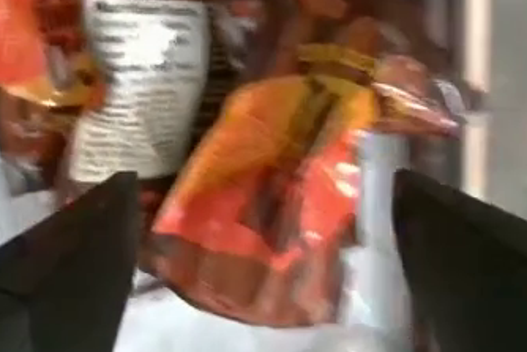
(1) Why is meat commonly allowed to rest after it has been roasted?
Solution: Resting helps the meat retain its juices when it is carved.
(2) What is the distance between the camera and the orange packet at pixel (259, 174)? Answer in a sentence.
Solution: The camera is 15.2cm from the orange packet at pixel (259, 174).
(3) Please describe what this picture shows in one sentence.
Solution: A blurry close-up shows a shiny orange, red and brown packet between two dark gripper fingers, with other packaging, including a white label with dark printed text, behind it.
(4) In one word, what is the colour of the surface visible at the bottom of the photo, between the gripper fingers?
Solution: White
